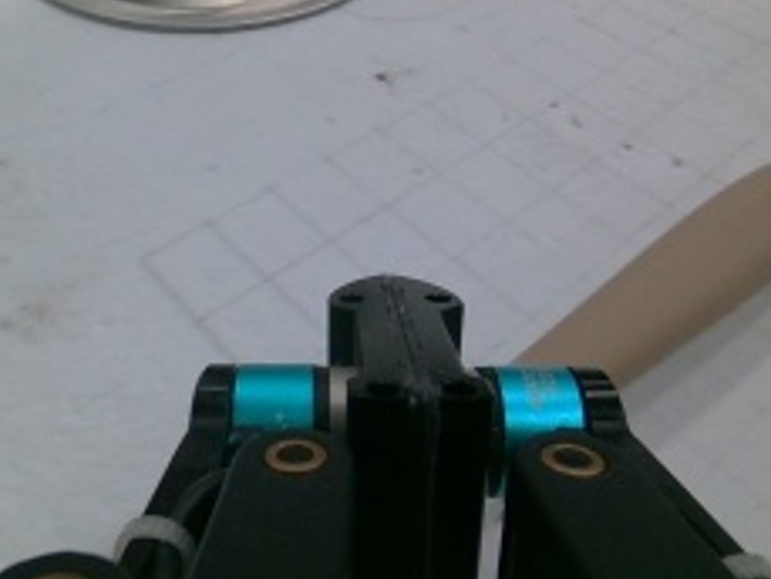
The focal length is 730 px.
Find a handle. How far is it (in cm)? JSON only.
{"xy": [735, 244], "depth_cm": 16.9}
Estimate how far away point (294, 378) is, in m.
0.080
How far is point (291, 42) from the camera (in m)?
0.237
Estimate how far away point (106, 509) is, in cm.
13.5
